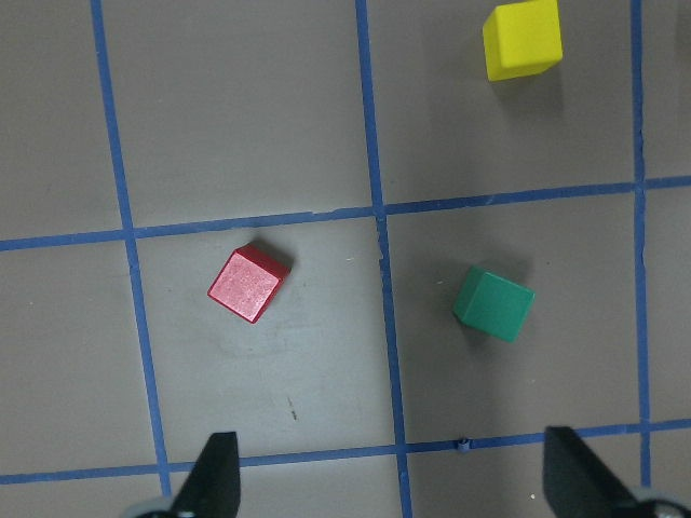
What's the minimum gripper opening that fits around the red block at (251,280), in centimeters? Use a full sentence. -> The physical width of the red block at (251,280) comes out to 4.9 centimeters.
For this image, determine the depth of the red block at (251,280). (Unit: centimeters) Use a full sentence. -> The distance between the lens and the red block at (251,280) is 43.1 centimeters.
